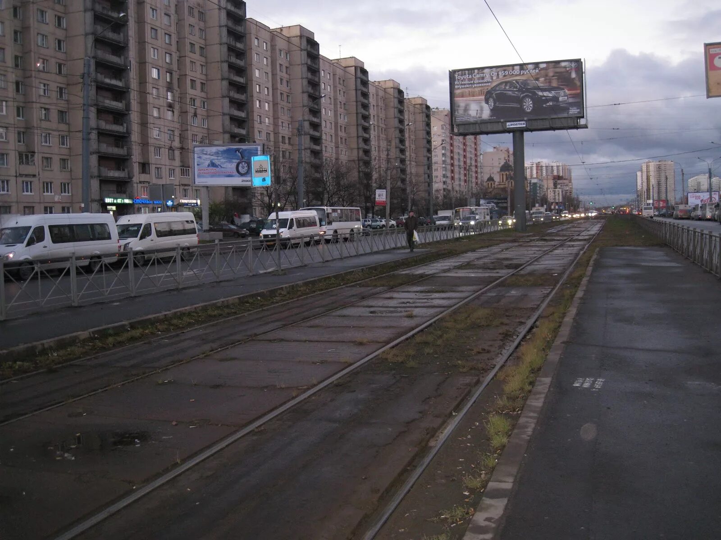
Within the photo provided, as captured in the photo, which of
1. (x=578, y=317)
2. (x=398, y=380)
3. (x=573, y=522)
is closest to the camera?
(x=573, y=522)

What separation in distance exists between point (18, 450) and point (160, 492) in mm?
1746

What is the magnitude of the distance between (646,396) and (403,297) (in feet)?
30.4

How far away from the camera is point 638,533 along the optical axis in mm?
3666

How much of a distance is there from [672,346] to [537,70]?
42820 millimetres

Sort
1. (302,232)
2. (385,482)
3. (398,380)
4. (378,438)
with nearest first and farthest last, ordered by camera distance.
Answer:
(385,482), (378,438), (398,380), (302,232)

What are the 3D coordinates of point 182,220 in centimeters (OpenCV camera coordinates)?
(-802, -225, 2950)

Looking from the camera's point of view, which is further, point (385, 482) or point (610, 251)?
point (610, 251)

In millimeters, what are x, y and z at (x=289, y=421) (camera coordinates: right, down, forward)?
(-669, 1429, 6164)

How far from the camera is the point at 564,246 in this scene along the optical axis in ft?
116

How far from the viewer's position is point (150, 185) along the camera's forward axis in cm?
3034

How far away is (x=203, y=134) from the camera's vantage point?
73688 mm

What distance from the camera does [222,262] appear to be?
19.1 m

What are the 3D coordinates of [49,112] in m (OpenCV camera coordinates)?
(-26.62, -13.49, 56.03)

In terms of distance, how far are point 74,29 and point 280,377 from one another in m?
60.3

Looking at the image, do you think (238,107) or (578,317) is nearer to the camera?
(578,317)

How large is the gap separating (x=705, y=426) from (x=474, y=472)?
7.19ft

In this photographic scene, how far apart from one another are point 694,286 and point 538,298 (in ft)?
11.6

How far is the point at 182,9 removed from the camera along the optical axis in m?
71.6

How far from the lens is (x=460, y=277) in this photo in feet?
65.2

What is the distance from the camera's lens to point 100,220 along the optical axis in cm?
2445

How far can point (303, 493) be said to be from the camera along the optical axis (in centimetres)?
448

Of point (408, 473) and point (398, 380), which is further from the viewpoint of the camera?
point (398, 380)
